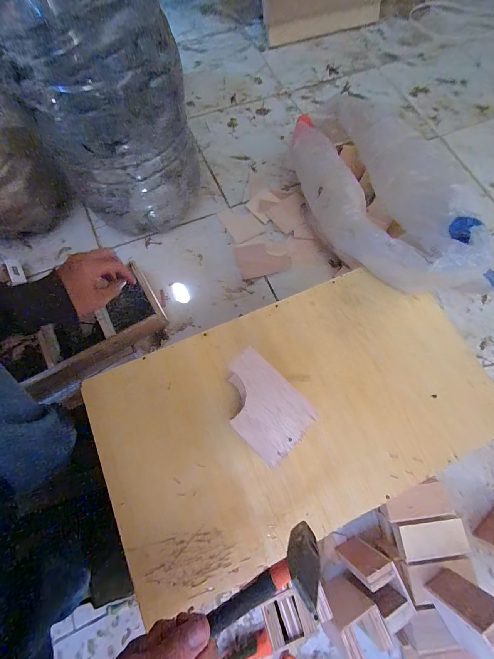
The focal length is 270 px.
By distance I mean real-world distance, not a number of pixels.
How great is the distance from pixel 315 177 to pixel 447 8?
1.020 metres

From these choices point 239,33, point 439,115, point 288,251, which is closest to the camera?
point 288,251

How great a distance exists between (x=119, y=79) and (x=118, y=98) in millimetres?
20

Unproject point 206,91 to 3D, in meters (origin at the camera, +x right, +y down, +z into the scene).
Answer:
(-0.111, -0.652, 0.745)

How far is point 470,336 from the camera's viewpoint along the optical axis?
55.4 centimetres

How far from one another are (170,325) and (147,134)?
0.311 meters

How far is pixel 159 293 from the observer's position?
0.563 meters

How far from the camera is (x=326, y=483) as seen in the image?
0.343m

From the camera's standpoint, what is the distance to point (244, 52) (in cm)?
80.4

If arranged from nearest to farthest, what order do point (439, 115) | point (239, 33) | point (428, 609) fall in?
point (428, 609) < point (439, 115) < point (239, 33)

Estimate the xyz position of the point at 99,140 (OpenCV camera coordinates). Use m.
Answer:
(-0.204, -0.262, 0.376)

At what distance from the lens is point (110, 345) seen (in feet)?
1.591

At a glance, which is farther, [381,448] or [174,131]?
[174,131]

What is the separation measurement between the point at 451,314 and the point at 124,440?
646 mm

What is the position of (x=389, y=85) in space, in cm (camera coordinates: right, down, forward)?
(39.6, -68.0, 75.6)

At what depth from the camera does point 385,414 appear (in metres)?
0.376

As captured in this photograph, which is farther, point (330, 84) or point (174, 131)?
point (330, 84)

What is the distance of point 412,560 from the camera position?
37.0 cm

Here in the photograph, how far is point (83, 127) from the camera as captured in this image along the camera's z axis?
35.8 cm

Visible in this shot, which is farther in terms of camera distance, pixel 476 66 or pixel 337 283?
pixel 476 66

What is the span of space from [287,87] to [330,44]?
0.811ft

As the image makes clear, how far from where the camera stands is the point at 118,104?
1.150 feet

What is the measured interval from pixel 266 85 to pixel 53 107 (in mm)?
636
